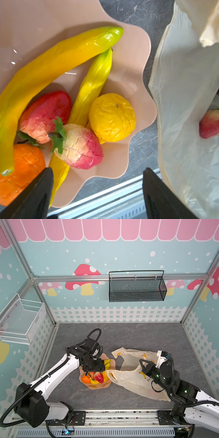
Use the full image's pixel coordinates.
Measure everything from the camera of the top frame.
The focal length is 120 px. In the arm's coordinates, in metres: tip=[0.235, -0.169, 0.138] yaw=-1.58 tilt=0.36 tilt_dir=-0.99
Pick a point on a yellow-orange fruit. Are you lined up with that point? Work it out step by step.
Yellow-orange fruit: pixel (111, 116)
Going straight down, the gripper lands at: (83, 144)
Error right in the image: about 0.037 m
Error up in the image: about 0.024 m
Image right, in the arm's axes = (cos(yaw), sin(yaw)) = (cos(-1.58), sin(-1.58)) = (-0.009, -1.000)
Image up, in the arm's axes = (-sin(yaw), cos(yaw)) = (1.000, -0.009)
Move = error right * image right + error up * image up = 0.037 * (-0.009, -1.000) + 0.024 * (1.000, -0.009) = (0.024, -0.037) m
Target = tip + move = (0.235, -0.169) + (0.024, -0.037) = (0.259, -0.206) m
Distance to move = sqrt(0.024^2 + (-0.037)^2) = 0.044 m
Lined up (within 0.02 m)? 0.044 >= 0.02, so no
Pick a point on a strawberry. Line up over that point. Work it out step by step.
Strawberry: pixel (214, 124)
Going straight down, the gripper lands at: (83, 144)
Error right in the image: about 0.316 m
Error up in the image: about -0.039 m (measured parallel to the ground, though from here the point appears above the landing spot)
Image right, in the arm's axes = (cos(yaw), sin(yaw)) = (cos(-1.58), sin(-1.58)) = (-0.009, -1.000)
Image up, in the arm's axes = (-sin(yaw), cos(yaw)) = (1.000, -0.009)
Move = error right * image right + error up * image up = 0.316 * (-0.009, -1.000) + (-0.039) * (1.000, -0.009) = (-0.042, -0.316) m
Target = tip + move = (0.235, -0.169) + (-0.042, -0.316) = (0.193, -0.485) m
Distance to move = sqrt((-0.042)^2 + (-0.316)^2) = 0.319 m
Lined up before moving (within 0.02 m)? 0.319 >= 0.02, so no
